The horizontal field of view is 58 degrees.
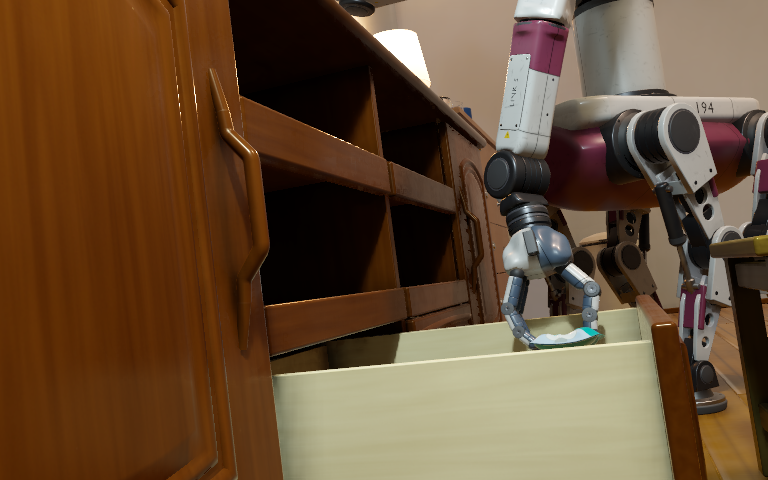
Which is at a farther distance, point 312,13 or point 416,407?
point 312,13

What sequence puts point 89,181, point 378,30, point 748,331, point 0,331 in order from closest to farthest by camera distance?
point 0,331
point 89,181
point 748,331
point 378,30

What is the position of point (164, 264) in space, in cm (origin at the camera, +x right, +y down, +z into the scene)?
(-16.1, 1.8, 50.2)

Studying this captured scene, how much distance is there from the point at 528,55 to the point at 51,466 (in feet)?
2.541

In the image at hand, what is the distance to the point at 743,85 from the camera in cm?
296.3

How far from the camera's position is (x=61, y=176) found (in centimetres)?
41.9

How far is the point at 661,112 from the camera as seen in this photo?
1107 mm

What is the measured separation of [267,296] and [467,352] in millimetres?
356

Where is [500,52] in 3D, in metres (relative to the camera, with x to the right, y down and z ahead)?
(0.561, -0.904, 3.305)

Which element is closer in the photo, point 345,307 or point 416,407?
point 416,407

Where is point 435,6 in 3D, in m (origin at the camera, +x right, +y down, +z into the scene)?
(0.256, -1.163, 3.415)

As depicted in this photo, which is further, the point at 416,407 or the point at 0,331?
the point at 416,407

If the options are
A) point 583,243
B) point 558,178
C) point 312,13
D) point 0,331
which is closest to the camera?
point 0,331

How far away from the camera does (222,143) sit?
616 millimetres

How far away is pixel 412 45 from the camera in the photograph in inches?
103.23

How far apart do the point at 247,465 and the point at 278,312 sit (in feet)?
0.502

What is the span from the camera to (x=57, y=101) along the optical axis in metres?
0.425

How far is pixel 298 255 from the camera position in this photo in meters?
1.140

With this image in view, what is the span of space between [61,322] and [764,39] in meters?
3.255

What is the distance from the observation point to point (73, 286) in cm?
41.5

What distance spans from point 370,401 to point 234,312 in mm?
152

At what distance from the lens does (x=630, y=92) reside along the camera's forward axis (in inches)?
51.44

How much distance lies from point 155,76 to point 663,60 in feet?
9.823
